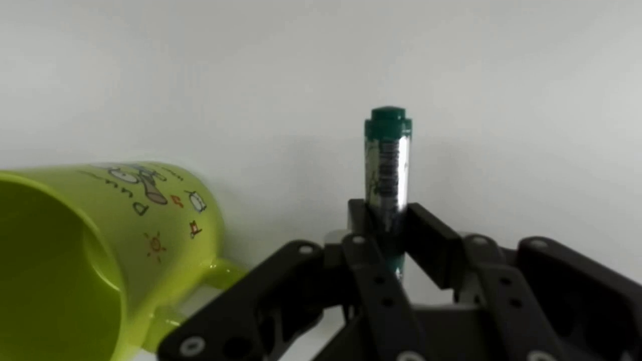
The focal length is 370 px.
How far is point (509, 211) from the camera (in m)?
0.202
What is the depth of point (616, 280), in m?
0.105
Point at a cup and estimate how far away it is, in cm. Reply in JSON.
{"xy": [112, 224], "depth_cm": 12.1}
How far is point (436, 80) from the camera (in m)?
0.197
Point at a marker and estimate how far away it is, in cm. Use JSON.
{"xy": [388, 127], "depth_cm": 14.3}
